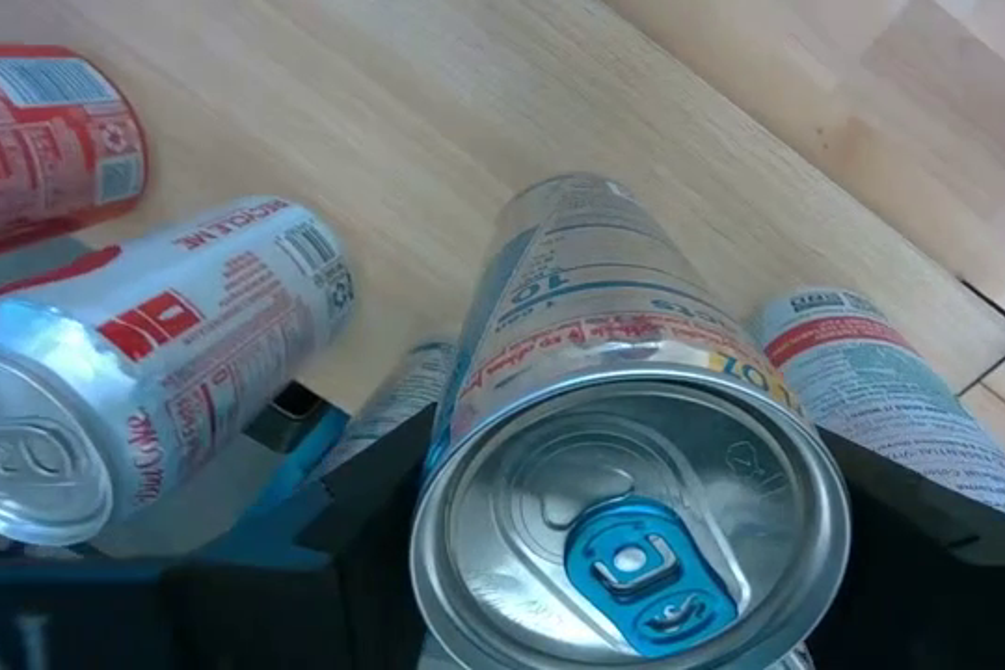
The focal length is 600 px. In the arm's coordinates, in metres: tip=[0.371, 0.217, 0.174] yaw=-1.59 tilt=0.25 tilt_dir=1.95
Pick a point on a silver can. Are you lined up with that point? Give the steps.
Silver can: pixel (616, 428)
Going straight down, the gripper lands at: (610, 438)
Gap right in the picture ≈ 0.005 m
Gap up in the picture ≈ 0.024 m
Picture right, in the arm's axes = (cos(yaw), sin(yaw)) = (cos(-1.59), sin(-1.59)) = (-0.019, -1.000)
Picture up, in the arm's axes = (-sin(yaw), cos(yaw)) = (1.000, -0.019)
Move = gap right × picture right + gap up × picture up = 0.005 × (-0.019, -1.000) + 0.024 × (1.000, -0.019) = (0.024, -0.005) m
New position = tip + move = (0.371, 0.217) + (0.024, -0.005) = (0.395, 0.212) m
Distance to move = √(0.024² + (-0.005)²) = 0.025 m
Lined up (within 0.02 m)? 0.025 ≥ 0.02, so no
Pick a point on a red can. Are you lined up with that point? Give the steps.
Red can: pixel (49, 120)
Going straight down, the gripper lands at: (610, 438)
Gap right in the picture ≈ -0.192 m
Gap up in the picture ≈ 0.043 m
Picture right, in the arm's axes = (cos(yaw), sin(yaw)) = (cos(-1.59), sin(-1.59)) = (-0.019, -1.000)
Picture up, in the arm's axes = (-sin(yaw), cos(yaw)) = (1.000, -0.019)
Move = gap right × picture right + gap up × picture up = -0.192 × (-0.019, -1.000) + 0.043 × (1.000, -0.019) = (0.047, 0.191) m
New position = tip + move = (0.371, 0.217) + (0.047, 0.191) = (0.418, 0.408) m
Distance to move = √(0.047² + 0.191²) = 0.197 m
Lined up (within 0.02 m)? 0.197 ≥ 0.02, so no
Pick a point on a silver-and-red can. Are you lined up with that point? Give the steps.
Silver-and-red can: pixel (153, 375)
Going straight down, the gripper lands at: (610, 438)
Gap right in the picture ≈ -0.111 m
Gap up in the picture ≈ -0.007 m (measured parallel to the ground, though from here the point appears above the landing spot)
Picture right, in the arm's axes = (cos(yaw), sin(yaw)) = (cos(-1.59), sin(-1.59)) = (-0.019, -1.000)
Picture up, in the arm's axes = (-sin(yaw), cos(yaw)) = (1.000, -0.019)
Move = gap right × picture right + gap up × picture up = -0.111 × (-0.019, -1.000) + (-0.007) × (1.000, -0.019) = (-0.005, 0.111) m
New position = tip + move = (0.371, 0.217) + (-0.005, 0.111) = (0.366, 0.328) m
Distance to move = √((-0.005)² + 0.111²) = 0.111 m
Lined up (within 0.02 m)? 0.111 ≥ 0.02, so no
